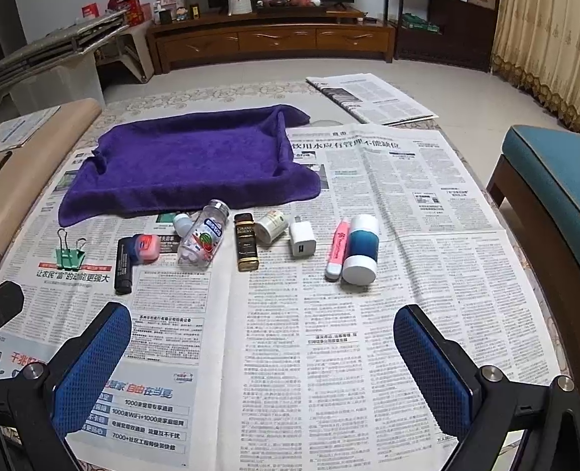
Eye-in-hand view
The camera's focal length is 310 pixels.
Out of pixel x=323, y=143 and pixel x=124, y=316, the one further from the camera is pixel x=323, y=143.
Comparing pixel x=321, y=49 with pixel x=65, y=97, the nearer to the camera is pixel x=65, y=97.
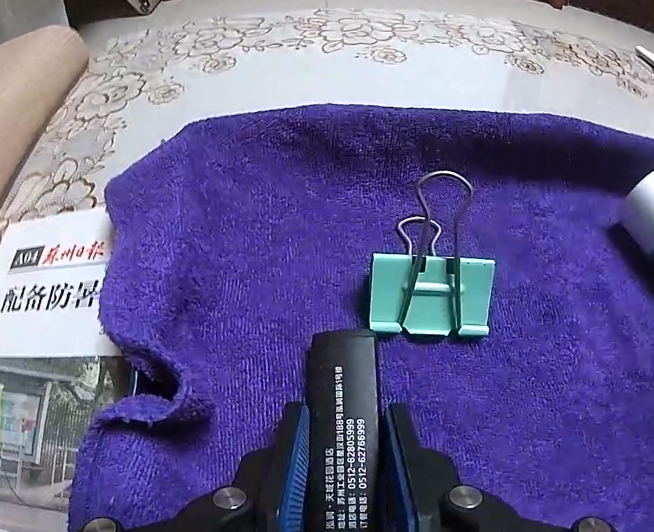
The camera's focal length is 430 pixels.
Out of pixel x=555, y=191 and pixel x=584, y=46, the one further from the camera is pixel x=584, y=46.
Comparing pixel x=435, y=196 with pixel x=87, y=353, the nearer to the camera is pixel x=87, y=353.
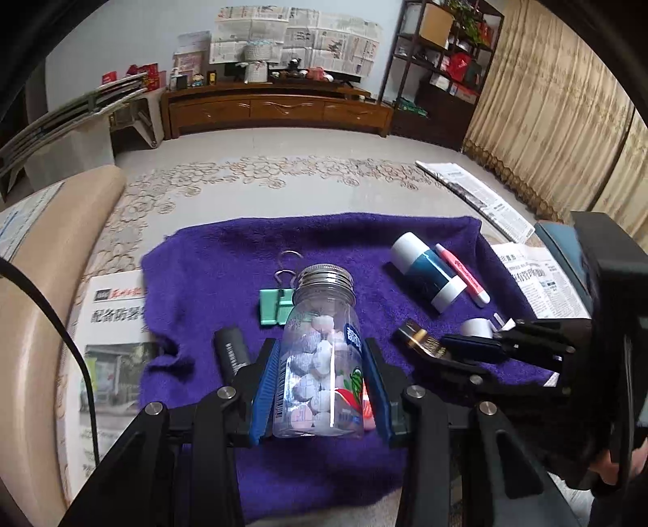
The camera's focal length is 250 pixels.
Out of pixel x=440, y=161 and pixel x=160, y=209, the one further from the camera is pixel x=440, y=161.
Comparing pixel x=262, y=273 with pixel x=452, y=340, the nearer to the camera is pixel x=452, y=340.
